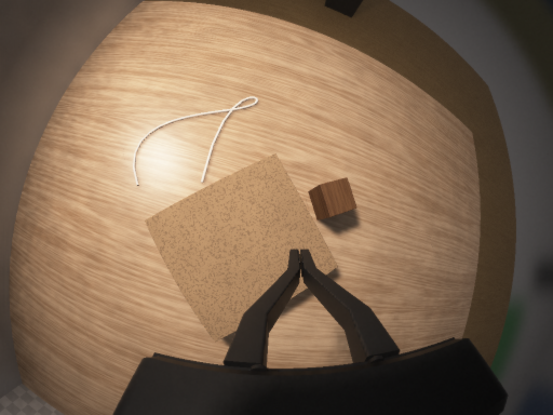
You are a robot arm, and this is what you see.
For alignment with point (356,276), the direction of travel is right.
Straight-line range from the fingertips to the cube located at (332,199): 20.5 cm.
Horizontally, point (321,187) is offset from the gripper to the right.
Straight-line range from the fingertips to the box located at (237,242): 17.6 cm.
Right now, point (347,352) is 34.9 cm from the gripper tips.
